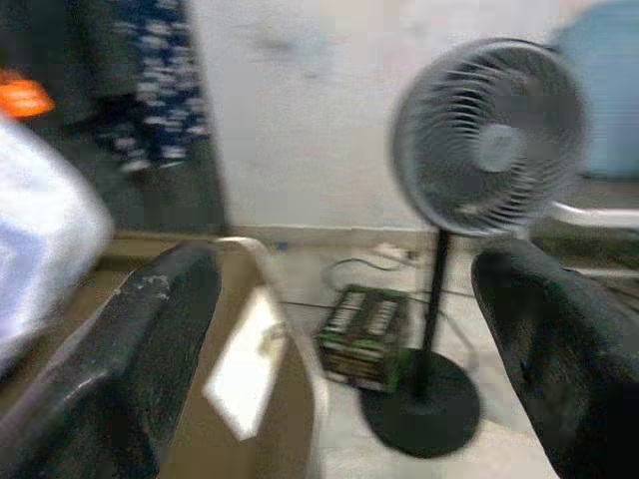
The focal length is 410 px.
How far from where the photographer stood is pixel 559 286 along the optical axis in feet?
0.23

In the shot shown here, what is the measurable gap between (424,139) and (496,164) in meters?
0.10

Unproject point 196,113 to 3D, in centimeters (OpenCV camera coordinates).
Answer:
(-32.8, -33.3, 106.5)

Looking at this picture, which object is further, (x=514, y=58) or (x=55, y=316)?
(x=514, y=58)

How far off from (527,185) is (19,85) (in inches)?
30.34

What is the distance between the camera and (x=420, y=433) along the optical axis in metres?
0.89

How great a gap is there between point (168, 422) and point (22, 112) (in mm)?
727

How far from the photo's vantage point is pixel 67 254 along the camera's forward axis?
0.896 feet

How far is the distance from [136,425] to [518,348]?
71 mm

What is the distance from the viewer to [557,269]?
2.97 inches

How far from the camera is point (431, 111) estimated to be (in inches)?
20.50

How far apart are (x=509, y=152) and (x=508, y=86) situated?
84 millimetres

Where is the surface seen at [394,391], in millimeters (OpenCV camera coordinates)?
(179, 369, 984)

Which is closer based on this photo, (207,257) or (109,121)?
(207,257)

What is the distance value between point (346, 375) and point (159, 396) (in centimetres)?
98.6

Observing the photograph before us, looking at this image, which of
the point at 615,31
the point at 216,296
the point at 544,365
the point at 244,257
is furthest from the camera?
the point at 615,31

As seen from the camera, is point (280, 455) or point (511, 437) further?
point (511, 437)

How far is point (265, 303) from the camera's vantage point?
329 millimetres

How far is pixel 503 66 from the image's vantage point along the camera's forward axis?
510 mm

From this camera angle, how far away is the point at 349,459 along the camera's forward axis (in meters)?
0.88

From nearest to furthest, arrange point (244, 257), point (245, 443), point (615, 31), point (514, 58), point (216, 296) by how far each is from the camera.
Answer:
point (216, 296) < point (245, 443) < point (244, 257) < point (514, 58) < point (615, 31)

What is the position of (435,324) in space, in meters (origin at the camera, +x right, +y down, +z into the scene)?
(0.237, 0.175, 0.836)

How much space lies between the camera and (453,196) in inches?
22.49
